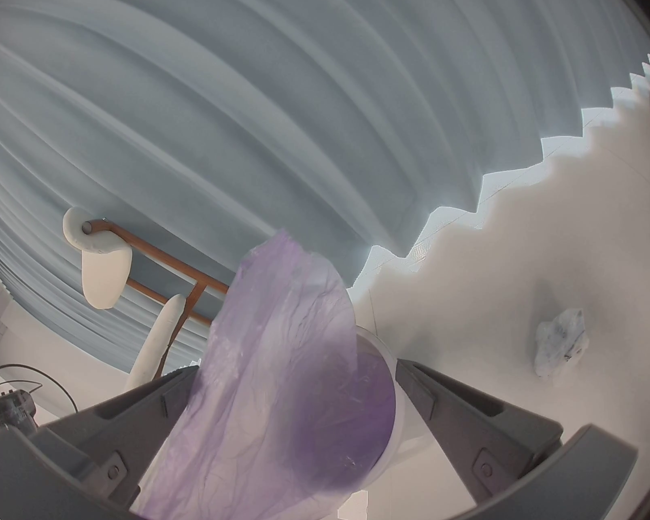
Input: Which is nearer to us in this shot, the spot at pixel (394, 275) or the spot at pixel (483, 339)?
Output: spot at pixel (483, 339)
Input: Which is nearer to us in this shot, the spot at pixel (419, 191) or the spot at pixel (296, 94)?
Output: spot at pixel (296, 94)
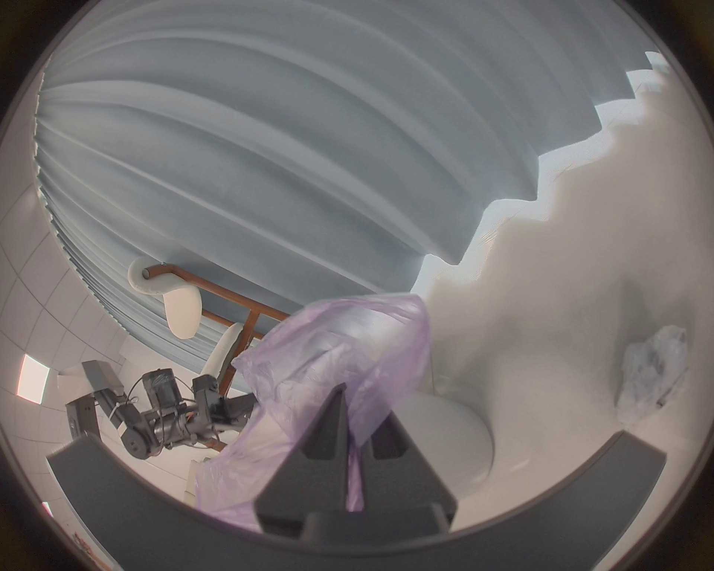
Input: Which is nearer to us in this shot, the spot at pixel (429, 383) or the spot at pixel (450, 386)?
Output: spot at pixel (450, 386)
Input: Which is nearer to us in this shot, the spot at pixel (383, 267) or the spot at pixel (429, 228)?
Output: spot at pixel (429, 228)
